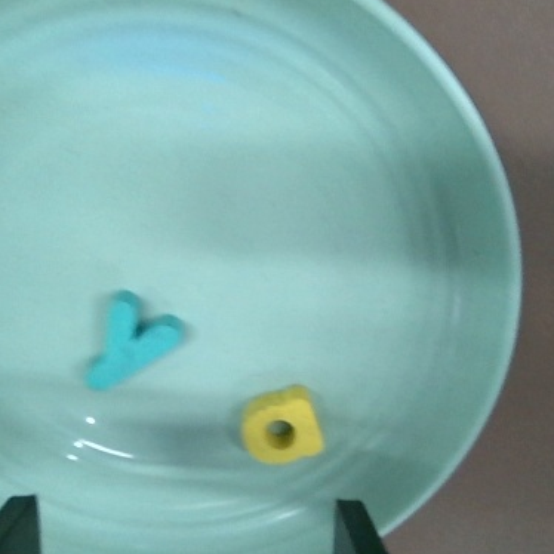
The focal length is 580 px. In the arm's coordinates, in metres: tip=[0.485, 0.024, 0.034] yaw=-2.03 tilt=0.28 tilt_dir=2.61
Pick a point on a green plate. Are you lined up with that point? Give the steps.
Green plate: pixel (219, 137)
Going straight down, the gripper lands at: (198, 445)
Error right in the picture ~ 0.009 m
Error up in the picture ~ 0.102 m
Picture right, in the arm's axes = (cos(yaw), sin(yaw)) = (cos(-2.03), sin(-2.03)) = (-0.443, -0.896)
Picture up, in the arm's axes = (-sin(yaw), cos(yaw)) = (0.896, -0.443)
Move = error right * picture right + error up * picture up = 0.009 * (-0.443, -0.896) + 0.102 * (0.896, -0.443) = (0.087, -0.053) m
Target = tip + move = (0.485, 0.024) + (0.087, -0.053) = (0.572, -0.029) m
Length of the move = sqrt(0.087**2 + (-0.053)**2) = 0.102 m
Lined up (within 0.02 m)? 0.102 >= 0.02, so no
